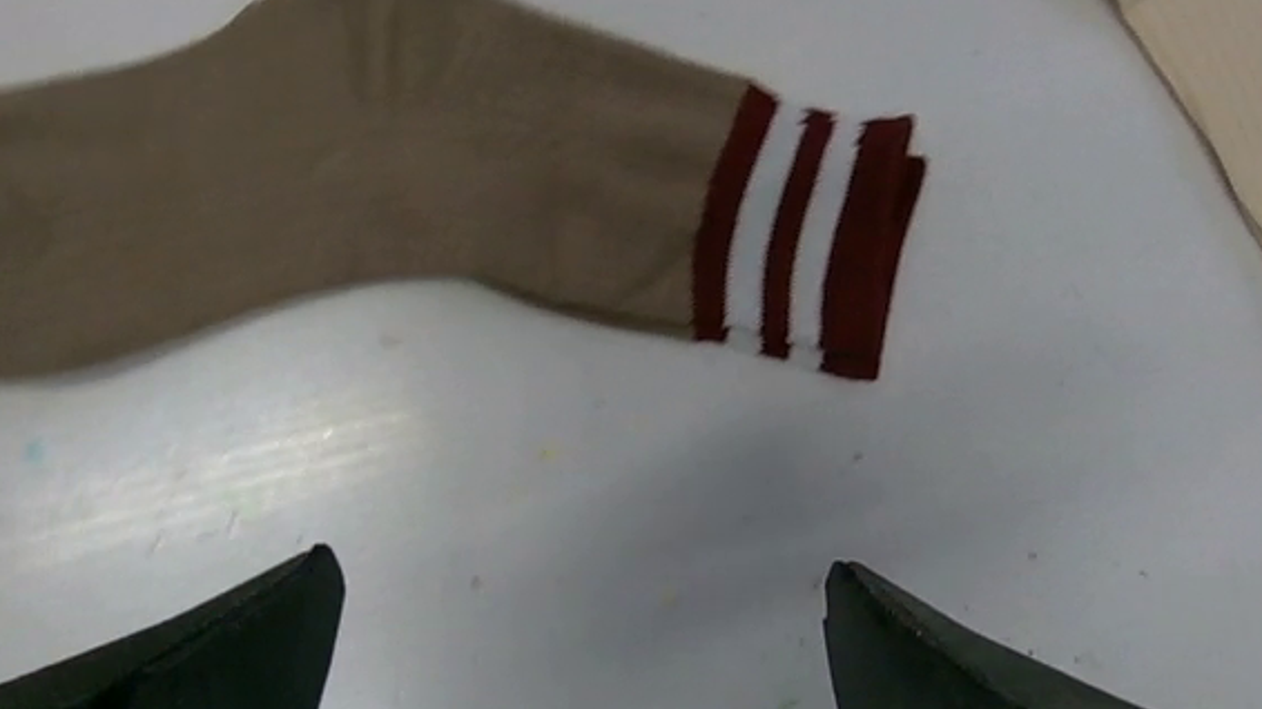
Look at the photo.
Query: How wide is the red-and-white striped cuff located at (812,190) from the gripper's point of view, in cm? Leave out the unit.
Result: 6
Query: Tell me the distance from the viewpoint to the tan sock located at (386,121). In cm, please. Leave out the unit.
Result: 25
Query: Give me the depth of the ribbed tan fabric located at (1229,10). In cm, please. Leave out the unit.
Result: 28
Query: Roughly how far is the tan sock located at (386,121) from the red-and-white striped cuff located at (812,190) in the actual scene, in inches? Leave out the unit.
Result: 5
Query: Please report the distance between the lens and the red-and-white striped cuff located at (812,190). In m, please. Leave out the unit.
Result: 0.26
